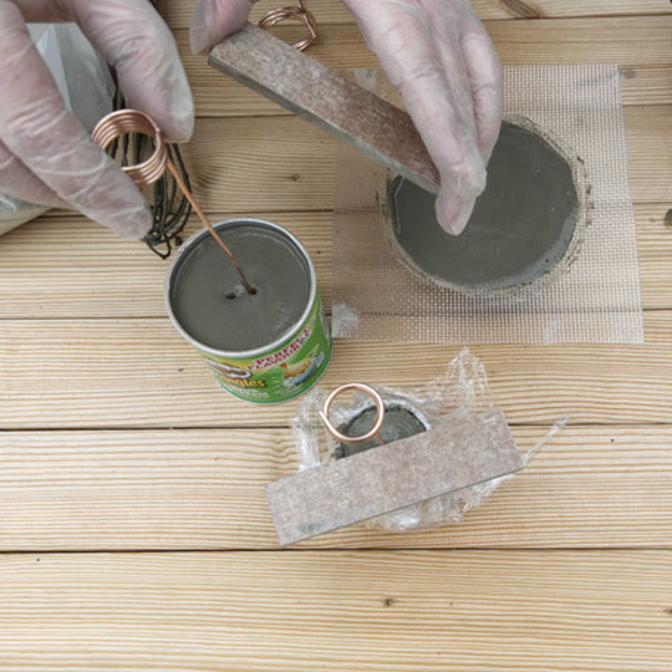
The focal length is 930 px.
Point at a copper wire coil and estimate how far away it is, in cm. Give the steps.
Location: (155, 165)
Endpoints: (111, 114), (255, 292)
Span in pixels = sqrt((255 - 111)^2 + (292 - 114)^2) = 229 px
Actual span: about 9.9 cm
Distance = focal length * actual span / span in pixels = 930 * 9.9 / 229 = 40.2 cm
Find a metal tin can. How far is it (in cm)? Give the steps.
Location: (279, 354)
Endpoints: (205, 230), (296, 395)
Span in pixels = sqrt((296 - 205)^2 + (395 - 230)^2) = 188 px
Actual span: about 9.4 cm
Distance = focal length * actual span / span in pixels = 930 * 9.4 / 188 = 46.5 cm
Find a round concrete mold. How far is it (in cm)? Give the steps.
Location: (498, 220)
Endpoints: (404, 263), (585, 180)
Span in pixels = sqrt((585 - 404)^2 + (263 - 180)^2) = 199 px
Actual span: about 11.2 cm
Distance = focal length * actual span / span in pixels = 930 * 11.2 / 199 = 52.3 cm
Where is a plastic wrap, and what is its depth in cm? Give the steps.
Location: (428, 411)
Endpoints: (295, 438), (563, 423)
Span in pixels = sqrt((563 - 295)^2 + (438 - 423)^2) = 268 px
Actual span: about 14.8 cm
Distance = focal length * actual span / span in pixels = 930 * 14.8 / 268 = 51.4 cm
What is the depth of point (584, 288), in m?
0.531
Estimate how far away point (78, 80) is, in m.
0.533
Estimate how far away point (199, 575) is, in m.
0.498
